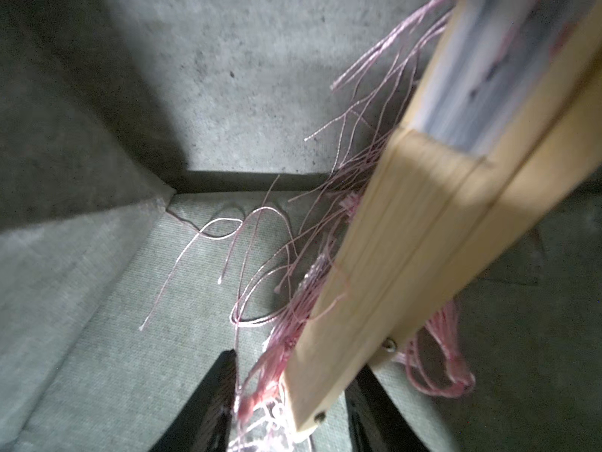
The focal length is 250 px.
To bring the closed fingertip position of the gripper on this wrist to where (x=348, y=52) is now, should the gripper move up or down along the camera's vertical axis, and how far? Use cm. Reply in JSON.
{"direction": "up", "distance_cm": 12.6}

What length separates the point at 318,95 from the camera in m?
0.133

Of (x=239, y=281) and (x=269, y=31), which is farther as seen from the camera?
(x=239, y=281)

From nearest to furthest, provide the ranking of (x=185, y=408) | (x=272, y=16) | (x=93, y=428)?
(x=185, y=408)
(x=272, y=16)
(x=93, y=428)

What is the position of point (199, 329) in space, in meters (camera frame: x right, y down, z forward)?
(-0.065, 0.061, 0.159)

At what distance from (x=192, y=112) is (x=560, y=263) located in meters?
0.202

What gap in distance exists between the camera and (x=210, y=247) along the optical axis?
168 mm

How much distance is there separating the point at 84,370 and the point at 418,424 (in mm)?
199

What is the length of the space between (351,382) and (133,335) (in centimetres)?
14.8

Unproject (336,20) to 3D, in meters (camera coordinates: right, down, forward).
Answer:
(0.016, -0.087, 0.114)

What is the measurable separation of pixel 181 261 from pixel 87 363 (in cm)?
8.1

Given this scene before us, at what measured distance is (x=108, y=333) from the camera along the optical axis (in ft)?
0.530

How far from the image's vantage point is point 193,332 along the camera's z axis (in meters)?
0.159

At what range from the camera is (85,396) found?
15.1 centimetres

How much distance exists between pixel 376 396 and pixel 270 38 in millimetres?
144

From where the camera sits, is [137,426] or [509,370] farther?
[137,426]

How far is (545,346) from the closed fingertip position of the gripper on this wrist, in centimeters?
11.8

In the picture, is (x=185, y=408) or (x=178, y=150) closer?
(x=185, y=408)

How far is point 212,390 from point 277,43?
138mm

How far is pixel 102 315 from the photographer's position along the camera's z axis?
0.540ft

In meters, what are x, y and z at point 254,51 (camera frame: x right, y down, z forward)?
(-0.024, -0.083, 0.127)

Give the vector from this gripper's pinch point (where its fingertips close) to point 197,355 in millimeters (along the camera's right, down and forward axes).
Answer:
(-61, 25, 59)

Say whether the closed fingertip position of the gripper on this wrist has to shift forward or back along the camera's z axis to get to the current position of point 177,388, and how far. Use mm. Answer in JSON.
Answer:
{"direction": "forward", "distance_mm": 55}

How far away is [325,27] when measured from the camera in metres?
0.116

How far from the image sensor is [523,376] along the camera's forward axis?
0.407 feet

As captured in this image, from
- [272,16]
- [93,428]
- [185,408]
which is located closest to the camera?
[185,408]

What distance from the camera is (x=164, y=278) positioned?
0.169 m
